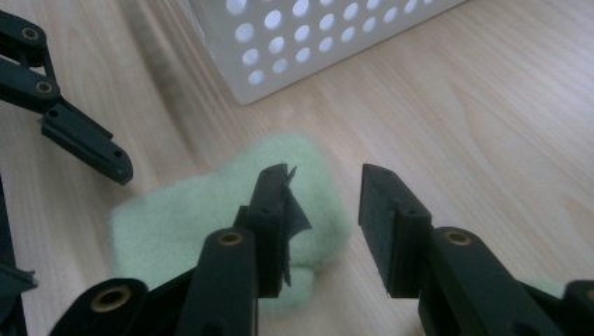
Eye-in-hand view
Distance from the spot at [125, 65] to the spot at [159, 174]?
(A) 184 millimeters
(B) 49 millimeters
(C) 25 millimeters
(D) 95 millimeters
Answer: D
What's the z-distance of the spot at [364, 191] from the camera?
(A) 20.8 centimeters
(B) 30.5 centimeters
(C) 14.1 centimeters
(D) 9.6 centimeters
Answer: D
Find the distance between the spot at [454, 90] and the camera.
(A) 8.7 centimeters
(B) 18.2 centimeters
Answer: B
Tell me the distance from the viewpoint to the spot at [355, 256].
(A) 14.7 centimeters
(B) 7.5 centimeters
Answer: A
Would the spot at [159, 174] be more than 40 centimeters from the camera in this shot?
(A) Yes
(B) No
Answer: B
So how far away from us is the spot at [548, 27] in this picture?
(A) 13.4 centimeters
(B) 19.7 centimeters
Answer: B
